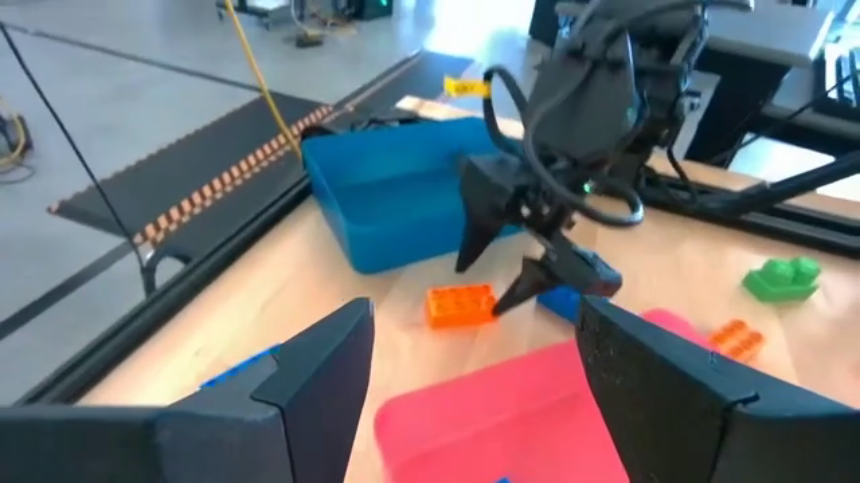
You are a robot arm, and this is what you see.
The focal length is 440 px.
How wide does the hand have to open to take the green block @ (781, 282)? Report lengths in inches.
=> 1.7 inches
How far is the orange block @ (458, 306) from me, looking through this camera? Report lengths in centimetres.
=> 39.4 centimetres
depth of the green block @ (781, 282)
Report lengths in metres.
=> 0.449 metres
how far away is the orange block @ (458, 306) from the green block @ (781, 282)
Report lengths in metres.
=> 0.345 metres
